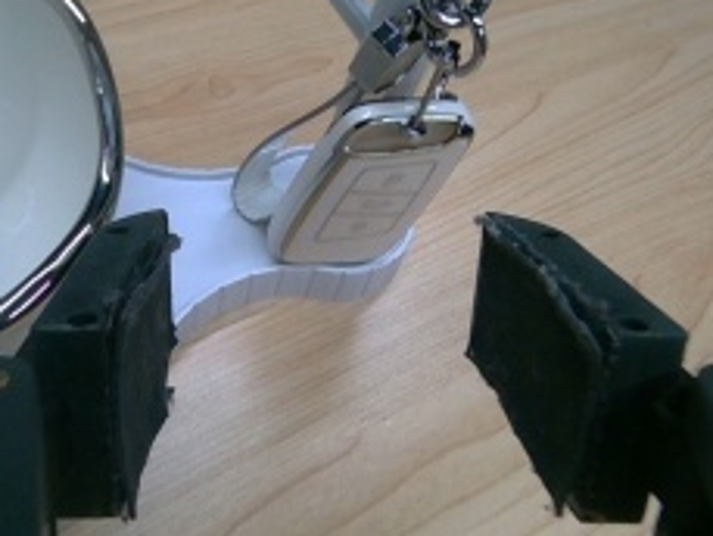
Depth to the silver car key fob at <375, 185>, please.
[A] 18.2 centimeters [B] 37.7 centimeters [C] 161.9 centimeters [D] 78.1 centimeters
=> A
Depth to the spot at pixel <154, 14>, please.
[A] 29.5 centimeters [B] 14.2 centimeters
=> A
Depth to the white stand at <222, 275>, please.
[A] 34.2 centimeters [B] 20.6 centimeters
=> B
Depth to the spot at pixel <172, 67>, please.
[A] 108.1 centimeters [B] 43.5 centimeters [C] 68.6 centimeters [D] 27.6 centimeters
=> D
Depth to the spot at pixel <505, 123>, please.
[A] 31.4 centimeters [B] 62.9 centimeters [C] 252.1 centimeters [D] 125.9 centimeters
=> A
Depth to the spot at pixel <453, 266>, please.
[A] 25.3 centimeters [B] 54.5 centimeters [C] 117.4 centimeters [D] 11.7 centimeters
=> A
